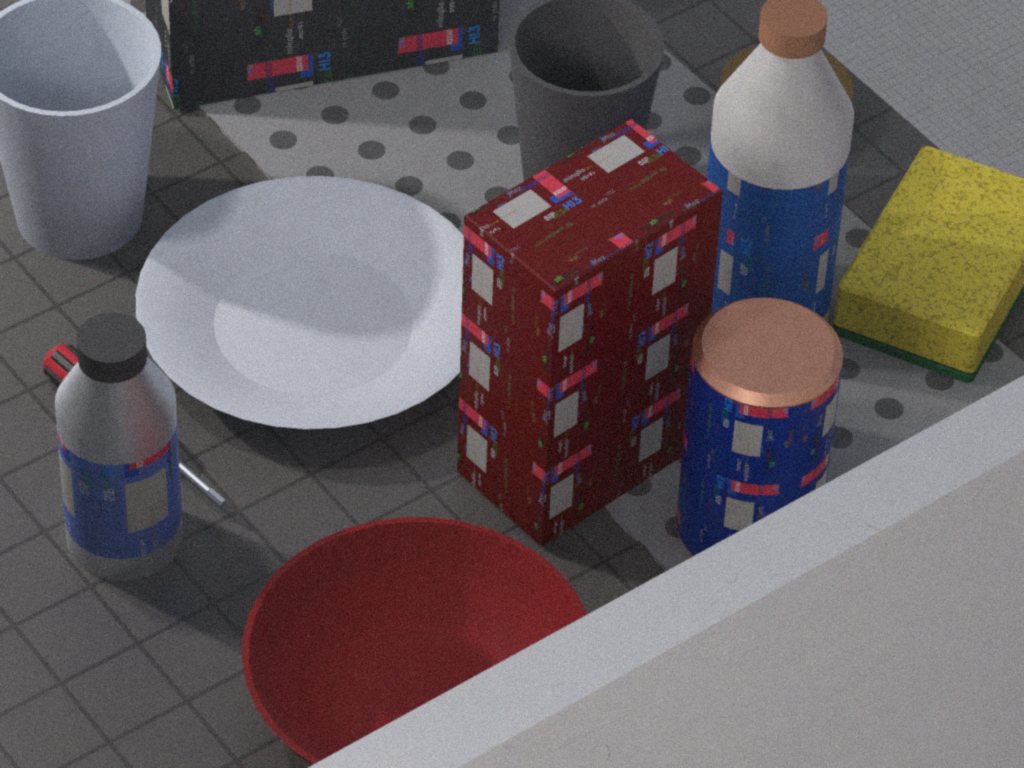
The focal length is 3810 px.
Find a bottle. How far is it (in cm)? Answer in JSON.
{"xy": [118, 453], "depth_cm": 165.7}
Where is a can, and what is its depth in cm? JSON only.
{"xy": [755, 416], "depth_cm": 164.4}
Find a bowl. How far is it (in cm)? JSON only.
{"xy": [391, 624], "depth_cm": 169.8}
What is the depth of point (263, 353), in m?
1.81
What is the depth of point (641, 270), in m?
1.65
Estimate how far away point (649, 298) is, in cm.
167.2
